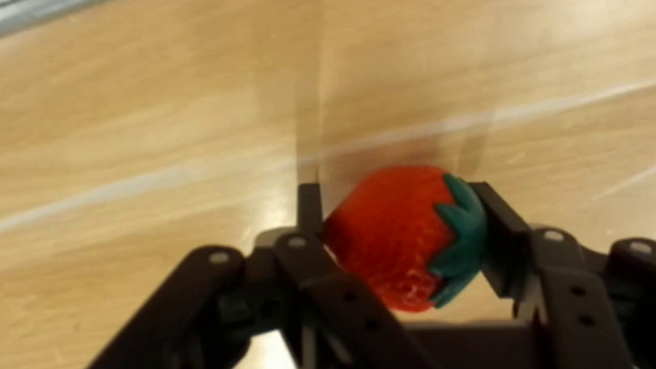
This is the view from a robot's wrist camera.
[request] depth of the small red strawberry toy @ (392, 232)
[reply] 14 centimeters
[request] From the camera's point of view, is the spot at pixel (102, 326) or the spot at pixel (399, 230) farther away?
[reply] the spot at pixel (102, 326)
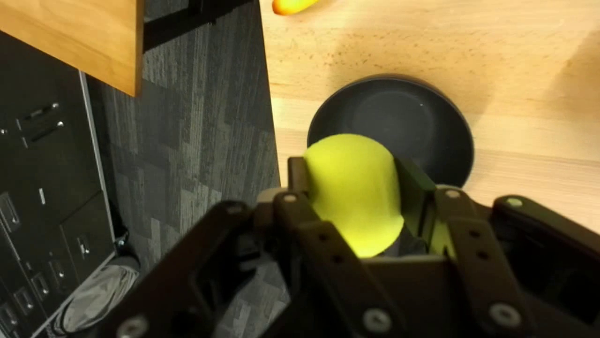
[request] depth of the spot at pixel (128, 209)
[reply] 215 centimeters
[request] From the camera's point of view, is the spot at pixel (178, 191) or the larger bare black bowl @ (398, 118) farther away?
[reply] the spot at pixel (178, 191)
